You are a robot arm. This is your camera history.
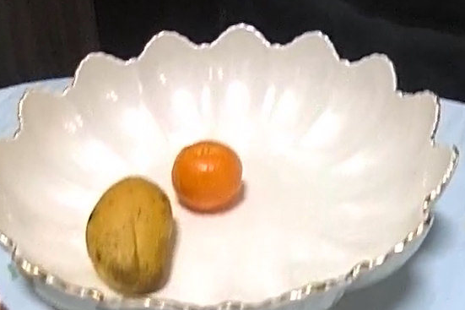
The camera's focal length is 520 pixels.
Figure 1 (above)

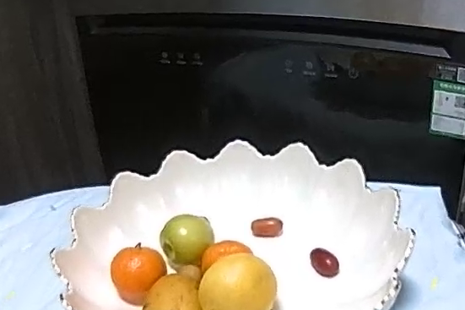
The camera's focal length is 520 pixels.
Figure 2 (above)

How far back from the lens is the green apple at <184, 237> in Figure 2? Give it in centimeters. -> 43.5 centimeters
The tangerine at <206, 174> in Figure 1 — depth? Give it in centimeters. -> 31.3 centimeters
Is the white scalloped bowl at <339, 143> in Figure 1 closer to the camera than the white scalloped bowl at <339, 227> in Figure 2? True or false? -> true
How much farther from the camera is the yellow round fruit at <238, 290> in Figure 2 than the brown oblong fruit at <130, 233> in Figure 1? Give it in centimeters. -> 8.8 centimeters
